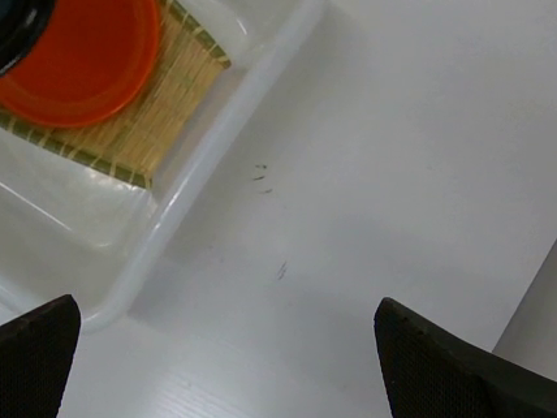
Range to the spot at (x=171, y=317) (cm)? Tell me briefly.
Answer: The depth of the spot at (x=171, y=317) is 46 cm.
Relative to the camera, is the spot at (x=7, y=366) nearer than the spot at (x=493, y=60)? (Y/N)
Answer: Y
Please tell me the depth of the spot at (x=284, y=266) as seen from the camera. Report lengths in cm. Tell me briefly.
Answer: Relative to the camera, the spot at (x=284, y=266) sits at a depth of 48 cm.
